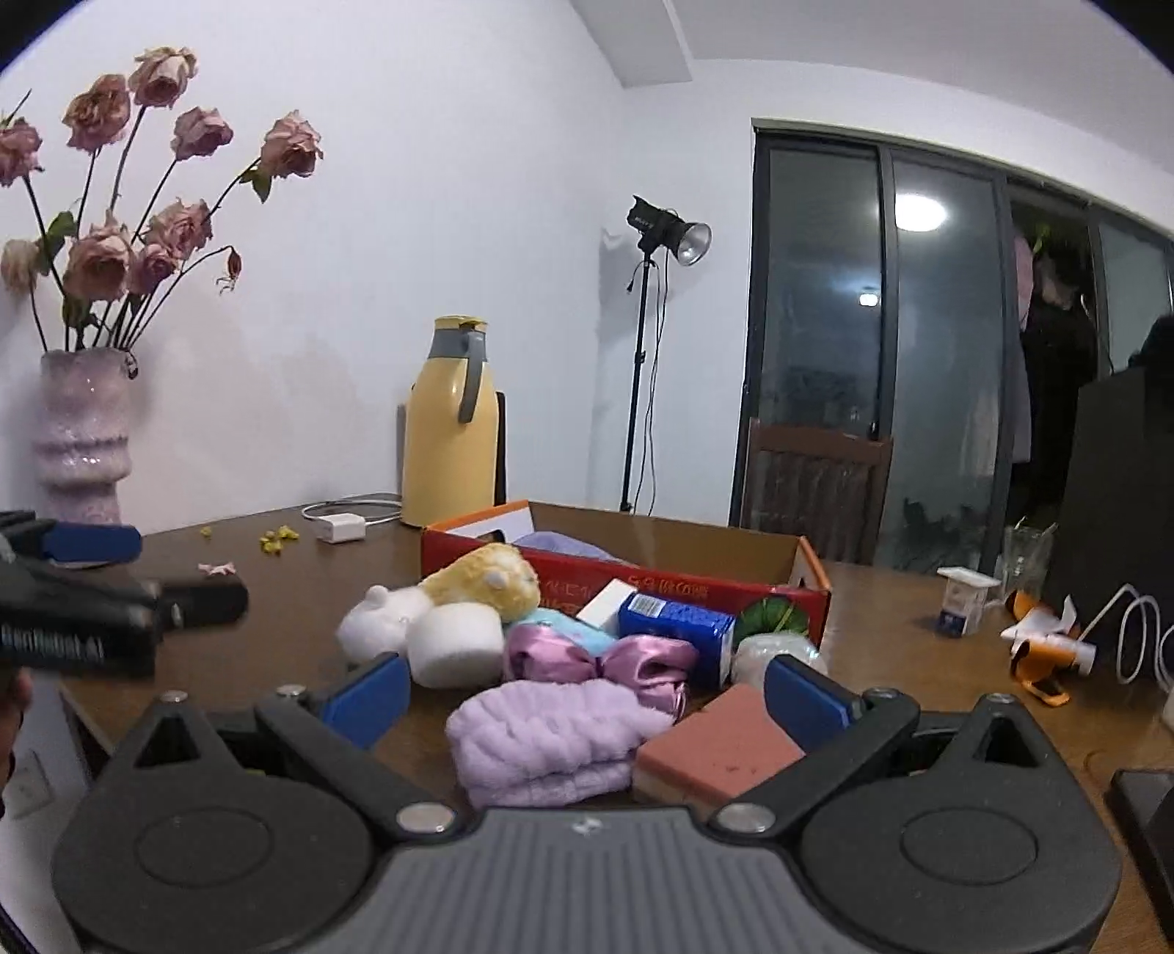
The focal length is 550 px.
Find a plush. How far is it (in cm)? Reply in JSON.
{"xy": [495, 577], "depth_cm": 32.4}
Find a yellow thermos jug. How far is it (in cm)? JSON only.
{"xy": [450, 428], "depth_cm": 73.0}
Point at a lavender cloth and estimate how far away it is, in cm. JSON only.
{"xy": [527, 743], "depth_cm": 21.8}
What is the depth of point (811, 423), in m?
2.074
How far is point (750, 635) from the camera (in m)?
0.369
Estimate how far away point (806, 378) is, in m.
2.050
